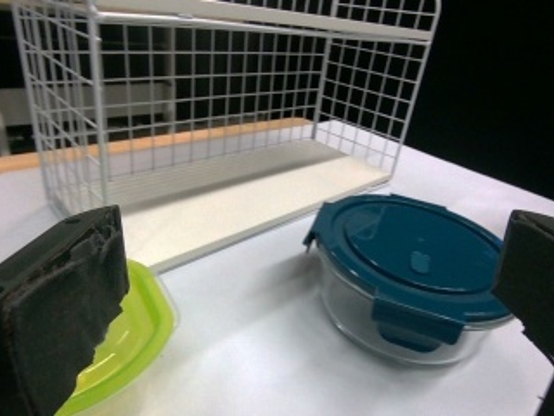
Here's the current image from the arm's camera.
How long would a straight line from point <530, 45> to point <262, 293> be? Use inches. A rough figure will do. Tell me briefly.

Point <262, 293> lies at a distance from point <530, 45> of about 41 in.

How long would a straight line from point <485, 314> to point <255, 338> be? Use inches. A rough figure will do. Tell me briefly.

Point <255, 338> lies at a distance from point <485, 314> of about 6 in.

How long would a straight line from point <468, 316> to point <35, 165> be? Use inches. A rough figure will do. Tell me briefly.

Point <35, 165> lies at a distance from point <468, 316> of about 18 in.

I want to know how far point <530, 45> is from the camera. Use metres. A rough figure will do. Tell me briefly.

Point <530, 45> sits 0.95 m from the camera.

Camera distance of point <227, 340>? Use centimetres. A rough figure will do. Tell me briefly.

In this image, the depth of point <227, 340> is roughly 26 cm.

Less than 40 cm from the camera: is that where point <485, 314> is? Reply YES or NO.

YES.

